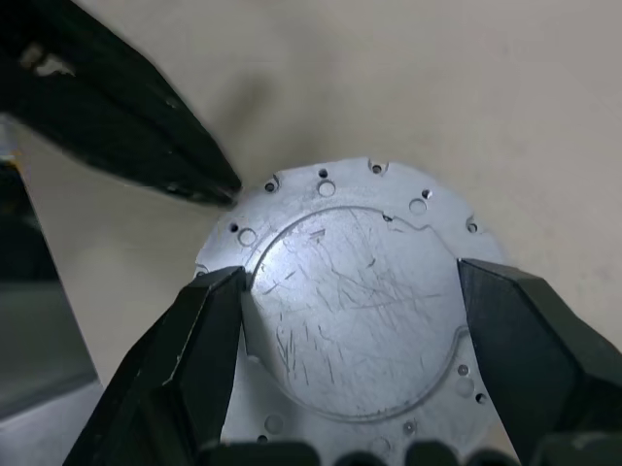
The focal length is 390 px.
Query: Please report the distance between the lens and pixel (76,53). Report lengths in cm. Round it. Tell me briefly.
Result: Measured from the camera, pixel (76,53) is 9 cm away.
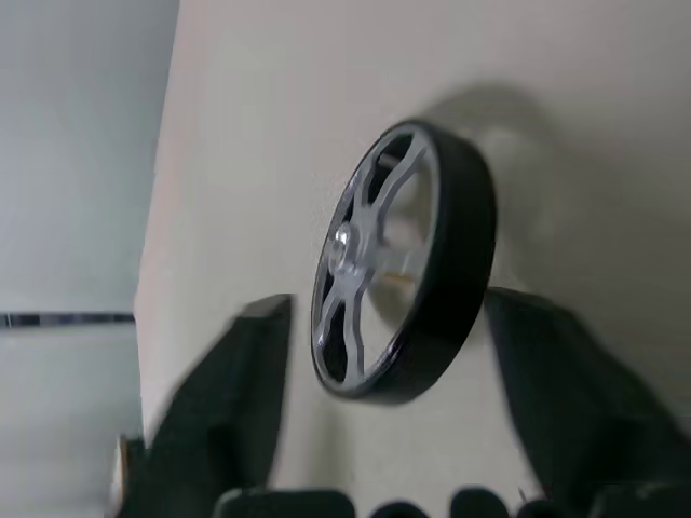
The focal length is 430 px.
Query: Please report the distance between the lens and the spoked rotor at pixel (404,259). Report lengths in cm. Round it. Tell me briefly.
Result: Measured from the camera, the spoked rotor at pixel (404,259) is 11 cm away.
